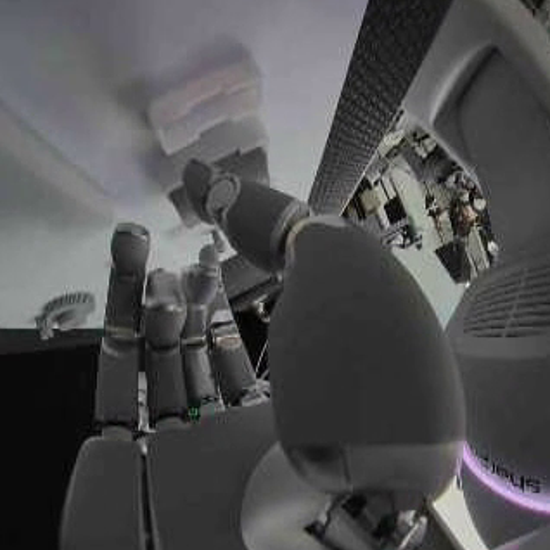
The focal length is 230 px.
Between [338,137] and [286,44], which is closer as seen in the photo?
[286,44]

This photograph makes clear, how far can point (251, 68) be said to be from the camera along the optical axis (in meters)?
0.09

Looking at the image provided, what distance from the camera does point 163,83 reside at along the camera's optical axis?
0.08 m

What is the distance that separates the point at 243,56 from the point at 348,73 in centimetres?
8.4

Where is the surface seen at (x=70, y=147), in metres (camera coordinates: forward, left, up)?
(0.078, 0.098, 0.048)

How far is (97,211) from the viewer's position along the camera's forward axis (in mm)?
125

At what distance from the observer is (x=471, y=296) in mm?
234

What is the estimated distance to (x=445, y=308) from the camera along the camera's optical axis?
3001mm

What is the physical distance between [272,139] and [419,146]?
2.69 meters

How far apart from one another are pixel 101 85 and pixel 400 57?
0.634ft

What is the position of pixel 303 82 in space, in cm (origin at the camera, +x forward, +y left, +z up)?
(12.1, -1.8, 9.3)

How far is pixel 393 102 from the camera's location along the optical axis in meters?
0.19

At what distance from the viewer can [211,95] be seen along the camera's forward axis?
0.307 feet

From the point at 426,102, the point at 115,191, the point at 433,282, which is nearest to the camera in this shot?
the point at 115,191

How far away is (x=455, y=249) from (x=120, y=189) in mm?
3111

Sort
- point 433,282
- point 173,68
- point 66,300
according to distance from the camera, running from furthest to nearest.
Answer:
point 433,282 → point 66,300 → point 173,68

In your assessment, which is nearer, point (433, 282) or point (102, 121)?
point (102, 121)

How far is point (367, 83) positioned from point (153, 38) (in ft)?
0.50

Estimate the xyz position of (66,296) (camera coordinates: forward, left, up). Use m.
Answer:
(0.184, 0.219, -0.020)

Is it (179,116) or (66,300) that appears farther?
(66,300)

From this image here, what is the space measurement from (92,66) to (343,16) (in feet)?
0.39

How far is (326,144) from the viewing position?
0.21 m

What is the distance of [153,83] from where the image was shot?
0.262 feet
